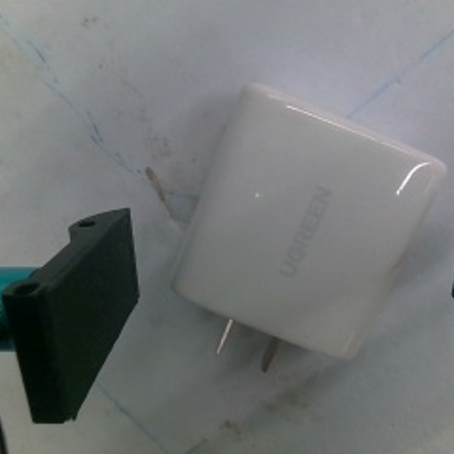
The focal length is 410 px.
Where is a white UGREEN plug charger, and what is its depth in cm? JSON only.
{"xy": [307, 248], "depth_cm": 8.6}
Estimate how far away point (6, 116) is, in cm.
11.0
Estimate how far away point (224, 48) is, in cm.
10.4
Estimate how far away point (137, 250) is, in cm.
11.7
